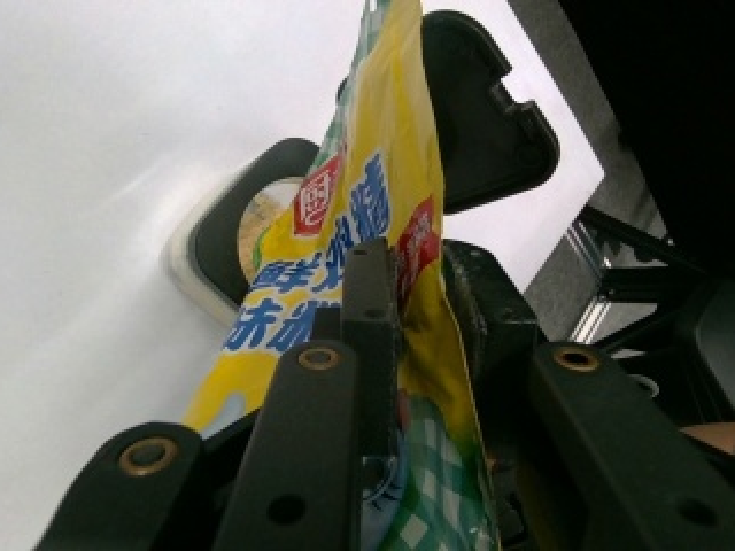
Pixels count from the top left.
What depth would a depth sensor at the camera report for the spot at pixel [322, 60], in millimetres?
303 mm
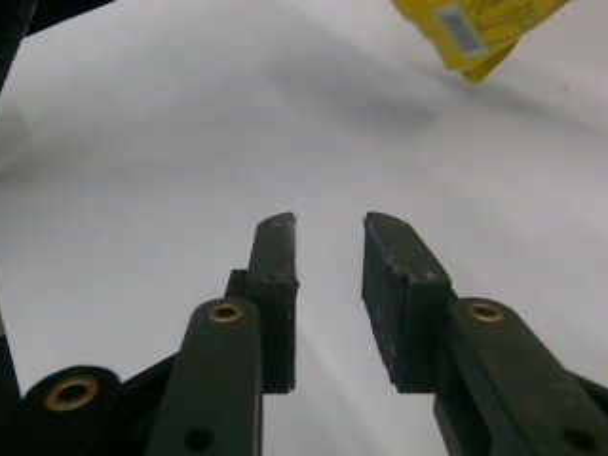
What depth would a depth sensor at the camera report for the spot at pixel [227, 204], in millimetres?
211 mm
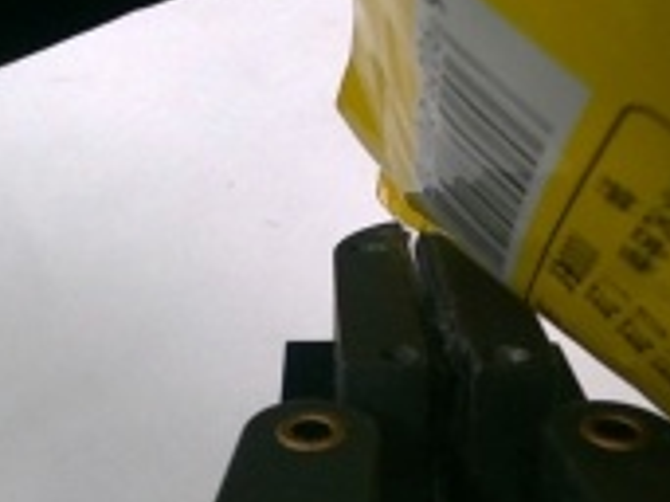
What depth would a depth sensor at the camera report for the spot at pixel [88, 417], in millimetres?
264 mm
